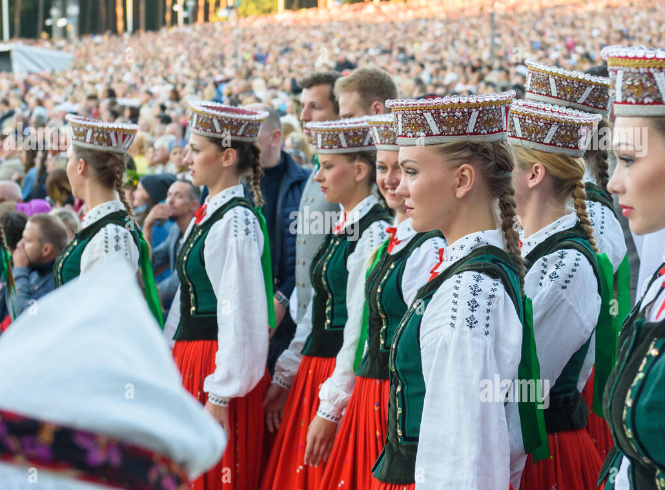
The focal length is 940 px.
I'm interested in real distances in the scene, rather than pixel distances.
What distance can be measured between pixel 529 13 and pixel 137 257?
31.0 metres

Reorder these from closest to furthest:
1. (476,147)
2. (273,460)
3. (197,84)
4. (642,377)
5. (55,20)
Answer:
(642,377) → (476,147) → (273,460) → (197,84) → (55,20)

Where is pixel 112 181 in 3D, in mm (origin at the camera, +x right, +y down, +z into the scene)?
(-853, -246, 3638)

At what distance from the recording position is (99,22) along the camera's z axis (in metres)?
55.3

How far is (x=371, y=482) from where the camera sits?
277 centimetres

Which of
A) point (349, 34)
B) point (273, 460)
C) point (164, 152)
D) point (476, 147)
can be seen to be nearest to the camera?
point (476, 147)

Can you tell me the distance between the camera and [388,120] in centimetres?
311

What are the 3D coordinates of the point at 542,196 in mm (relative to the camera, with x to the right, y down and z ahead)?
(566, -131, 2544)

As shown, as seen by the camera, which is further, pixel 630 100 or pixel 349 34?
pixel 349 34

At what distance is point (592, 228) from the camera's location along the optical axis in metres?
2.57

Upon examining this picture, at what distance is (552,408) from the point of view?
242cm

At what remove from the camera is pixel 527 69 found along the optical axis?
3346mm

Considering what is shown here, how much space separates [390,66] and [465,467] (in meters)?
18.8

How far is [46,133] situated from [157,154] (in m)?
1.86

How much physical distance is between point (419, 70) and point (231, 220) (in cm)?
1481

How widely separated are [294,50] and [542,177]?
1022 inches

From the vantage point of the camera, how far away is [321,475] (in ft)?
10.4

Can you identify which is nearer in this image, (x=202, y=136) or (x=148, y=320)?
(x=148, y=320)

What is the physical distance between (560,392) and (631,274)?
4.80 ft

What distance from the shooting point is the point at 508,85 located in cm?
1293

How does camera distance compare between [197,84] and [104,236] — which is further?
[197,84]

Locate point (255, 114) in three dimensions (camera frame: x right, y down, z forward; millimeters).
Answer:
(-293, -497, 3584)

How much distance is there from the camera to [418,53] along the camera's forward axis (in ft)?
74.9
